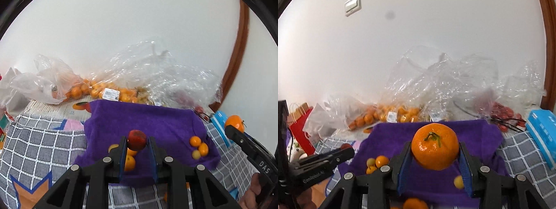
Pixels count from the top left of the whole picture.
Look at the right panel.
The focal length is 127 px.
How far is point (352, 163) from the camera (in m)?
0.240
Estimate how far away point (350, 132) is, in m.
0.415
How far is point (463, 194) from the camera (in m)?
0.166
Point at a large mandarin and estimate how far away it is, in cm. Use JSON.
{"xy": [435, 145], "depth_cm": 9.8}
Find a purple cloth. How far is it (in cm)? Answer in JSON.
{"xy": [473, 135], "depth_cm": 31.6}
